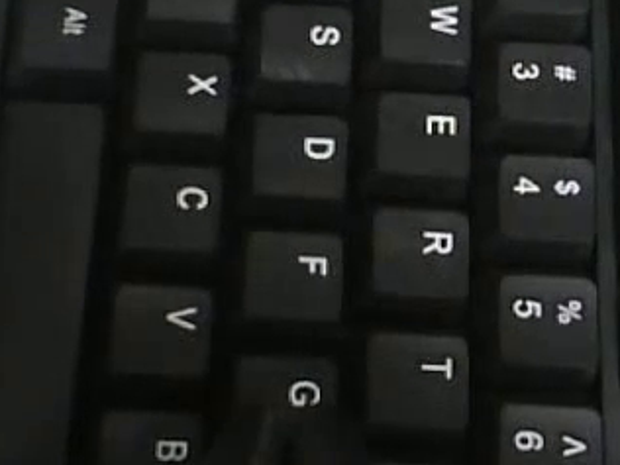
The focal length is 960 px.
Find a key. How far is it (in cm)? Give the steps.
Location: (65, 24)
Edge pixels: (14, 29), (114, 34)
Apparent size = sqrt((114 - 14)^2 + (34 - 29)^2) = 100 px
Physical size: about 1.6 cm
Depth = focal length * physical size / apparent size = 960 * 1.6 / 100 = 15.4 cm
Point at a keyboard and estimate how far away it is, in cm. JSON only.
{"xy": [379, 122], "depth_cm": 15.0}
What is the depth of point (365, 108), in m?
0.152
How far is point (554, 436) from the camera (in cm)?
13.8
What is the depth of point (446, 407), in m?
0.139
